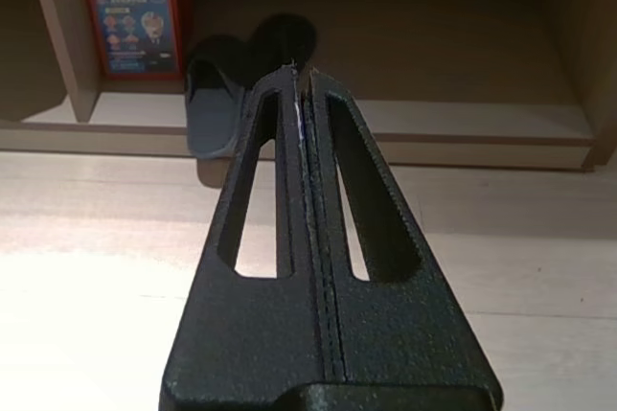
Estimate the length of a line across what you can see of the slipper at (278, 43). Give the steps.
True size: about 12.6 cm
Edge pixels: (249, 48), (316, 37)
Apparent size = sqrt((316 - 249)^2 + (48 - 37)^2) = 68 px
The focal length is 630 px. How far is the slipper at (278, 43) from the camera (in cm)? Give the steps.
Distance = focal length * true size / apparent size = 630 * 12.6 / 68 = 116.7 cm
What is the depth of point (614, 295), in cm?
85.3
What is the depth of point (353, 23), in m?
1.165
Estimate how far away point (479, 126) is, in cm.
97.4
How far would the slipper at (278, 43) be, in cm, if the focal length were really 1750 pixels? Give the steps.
Distance = focal length * true size / apparent size = 1750 * 12.6 / 68 = 324.3 cm
